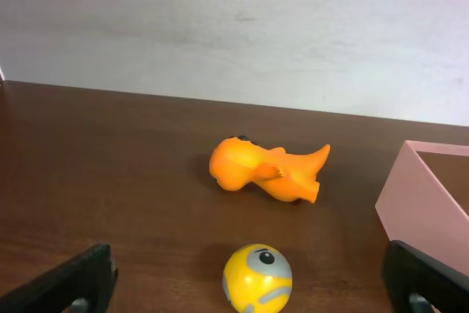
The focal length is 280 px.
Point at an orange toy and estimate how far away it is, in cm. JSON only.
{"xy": [282, 172], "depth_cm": 32.1}
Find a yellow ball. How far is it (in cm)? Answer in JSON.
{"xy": [257, 272], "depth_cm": 21.9}
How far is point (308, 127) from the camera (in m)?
0.548
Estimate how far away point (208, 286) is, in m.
0.257
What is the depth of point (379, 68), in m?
0.570
